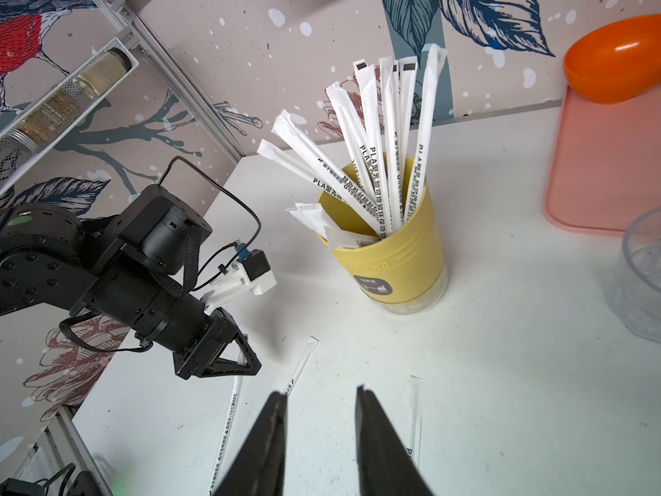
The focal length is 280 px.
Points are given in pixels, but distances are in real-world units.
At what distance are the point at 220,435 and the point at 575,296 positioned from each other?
1.496ft

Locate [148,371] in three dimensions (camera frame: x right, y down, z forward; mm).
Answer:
(-350, 220, 519)

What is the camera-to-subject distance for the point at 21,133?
43.1 centimetres

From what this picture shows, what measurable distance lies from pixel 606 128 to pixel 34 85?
3.130 ft

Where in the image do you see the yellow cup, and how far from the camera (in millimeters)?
(400, 257), 256 millimeters

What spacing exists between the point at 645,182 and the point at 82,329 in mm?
977

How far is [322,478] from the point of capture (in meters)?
0.305

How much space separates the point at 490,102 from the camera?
1.640 feet

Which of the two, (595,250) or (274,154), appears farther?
(595,250)

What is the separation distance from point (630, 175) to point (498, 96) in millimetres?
238

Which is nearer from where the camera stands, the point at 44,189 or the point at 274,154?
the point at 274,154

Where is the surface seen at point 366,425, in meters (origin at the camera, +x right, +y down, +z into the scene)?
(0.010, 0.045, 0.077)

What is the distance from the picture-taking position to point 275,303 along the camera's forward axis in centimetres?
46.6

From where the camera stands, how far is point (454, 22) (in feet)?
1.441

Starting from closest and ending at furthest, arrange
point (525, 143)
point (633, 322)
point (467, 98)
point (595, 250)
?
point (633, 322)
point (595, 250)
point (525, 143)
point (467, 98)

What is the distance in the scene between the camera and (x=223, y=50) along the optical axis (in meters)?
0.622

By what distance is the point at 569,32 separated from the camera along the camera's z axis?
0.402 metres

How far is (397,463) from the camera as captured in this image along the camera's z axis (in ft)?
0.214
